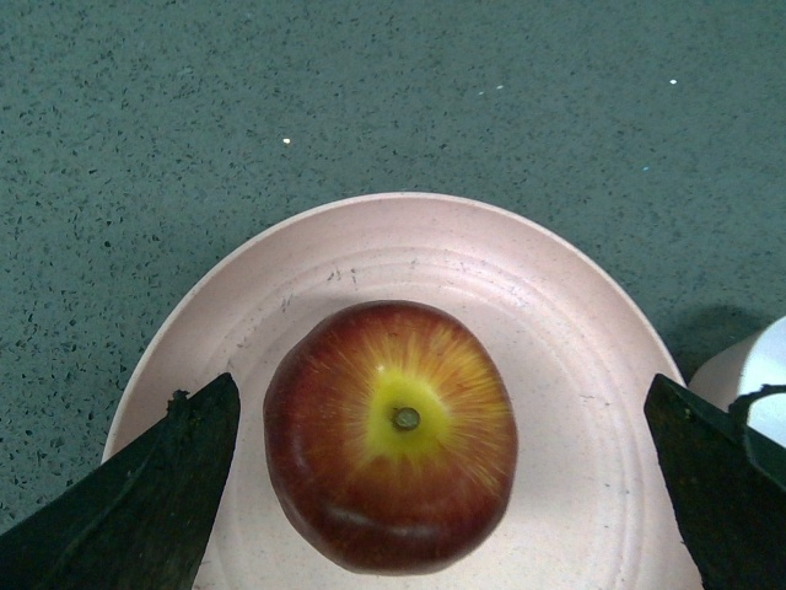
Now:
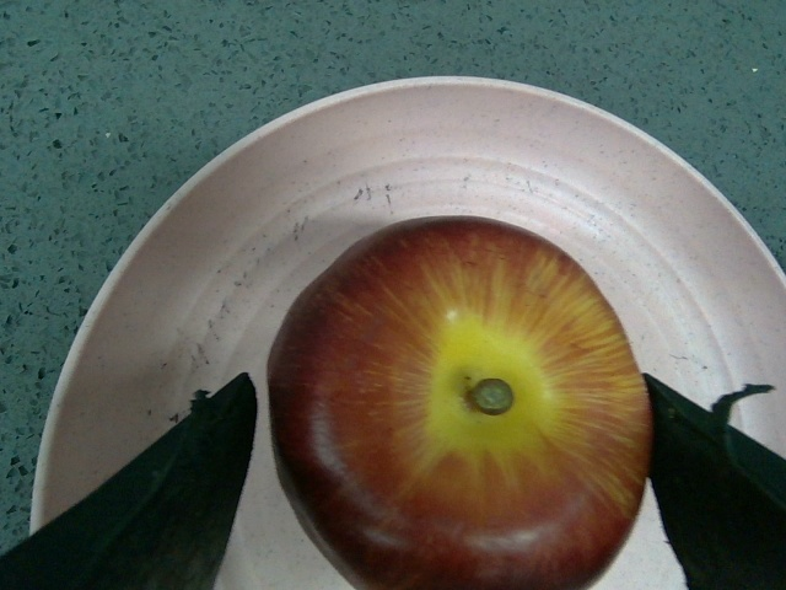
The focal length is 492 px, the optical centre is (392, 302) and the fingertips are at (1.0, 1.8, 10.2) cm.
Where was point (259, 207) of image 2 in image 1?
[256, 289]
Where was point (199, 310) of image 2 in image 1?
[211, 366]
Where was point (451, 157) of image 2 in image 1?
[401, 247]
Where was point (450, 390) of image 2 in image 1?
[381, 415]
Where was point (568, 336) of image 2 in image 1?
[455, 379]
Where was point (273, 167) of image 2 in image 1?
[266, 261]
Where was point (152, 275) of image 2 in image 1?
[178, 342]
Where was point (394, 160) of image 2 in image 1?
[358, 250]
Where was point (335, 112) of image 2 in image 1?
[311, 220]
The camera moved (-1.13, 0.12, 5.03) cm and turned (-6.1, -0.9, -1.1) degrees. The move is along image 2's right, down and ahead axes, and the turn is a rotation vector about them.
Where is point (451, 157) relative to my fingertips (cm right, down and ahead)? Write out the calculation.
In image 1: (401, 247)
Lens distortion: small
With the camera's turn undone = (401, 247) rotated by (6.1, 0.9, 1.1) degrees = (411, 193)
Parallax in x = 411 − 451 = -40 px
Pixels from centre = 411 − 392 = 19 px
Depth = (focal length × move right − pixels from centre × move ahead) ÷ parallax = (492 × (-1.13) − 19 × 5.03) ÷ (-40) = (-555.96 − 95.57) ÷ (-40) = -651.53 ÷ (-40) = 16.3 cm
Right of the camera = (x − centre x) × depth ÷ focal length = (451 − 392) × 16.3 ÷ 492 = 2.0 cm
Down from the camera = (y − centre y) × depth ÷ focal length = (157 − 302) × 16.3 ÷ 492 = -4.8 cm
From the fingertips = (right, down, depth) − fingertips = (2.0, -4.8, 16.3) − (1.0, 1.8, 10.2) = (1.0, -6.6, 6.1) cm
Between the fingers? no
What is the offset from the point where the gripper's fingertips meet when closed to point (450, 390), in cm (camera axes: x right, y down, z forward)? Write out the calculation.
In image 1: (381, 415)
Lens distortion: small
With the camera's turn undone = (381, 415) rotated by (6.1, 0.9, 1.1) degrees = (387, 361)
Parallax in x = 387 − 450 = -63 px
Pixels from centre = 387 − 392 = -5 px
Depth = (focal length × move right − pixels from centre × move ahead) ÷ parallax = (492 × (-1.13) − (-5) × 5.03) ÷ (-63) = (-555.96 − (-25.15)) ÷ (-63) = -530.81 ÷ (-63) = 8.4 cm
Right of the camera = (x − centre x) × depth ÷ focal length = (450 − 392) × 8.4 ÷ 492 = 1.0 cm
Down from the camera = (y − centre y) × depth ÷ focal length = (390 − 302) × 8.4 ÷ 492 = 1.5 cm
From the fingertips = (right, down, depth) − fingertips = (1.0, 1.5, 8.4) − (1.0, 1.8, 10.2) = (0.0, -0.3, -1.8) cm
Between the fingers? maybe
